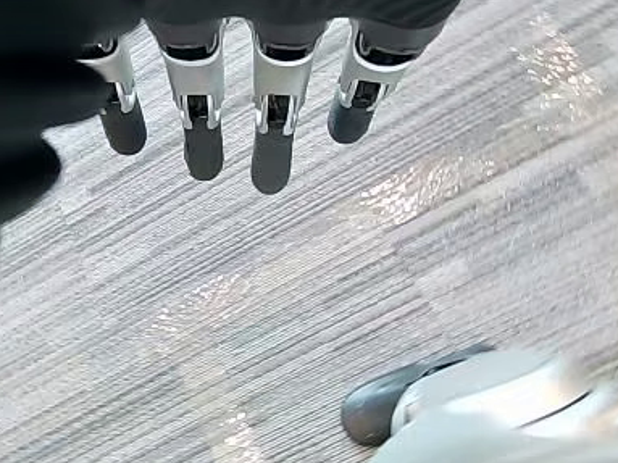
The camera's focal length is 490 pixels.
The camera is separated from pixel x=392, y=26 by ninety-seven millimetres.
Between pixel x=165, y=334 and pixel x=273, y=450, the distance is one hundred seventy-nine millimetres.
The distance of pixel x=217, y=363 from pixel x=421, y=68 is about four hundred thirty-one millimetres.
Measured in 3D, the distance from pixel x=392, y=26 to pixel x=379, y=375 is four hundred ninety-eight millimetres.
